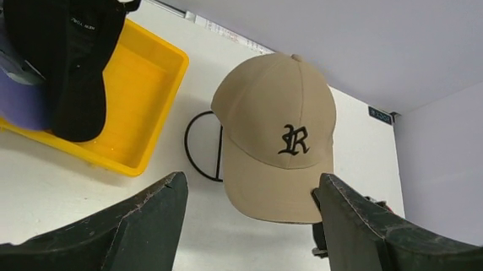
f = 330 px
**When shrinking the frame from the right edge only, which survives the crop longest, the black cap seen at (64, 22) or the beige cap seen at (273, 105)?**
The black cap.

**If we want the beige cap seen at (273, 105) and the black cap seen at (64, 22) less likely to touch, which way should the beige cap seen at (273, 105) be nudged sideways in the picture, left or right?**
Right.

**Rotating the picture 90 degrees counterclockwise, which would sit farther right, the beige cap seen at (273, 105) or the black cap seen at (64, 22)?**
The beige cap.

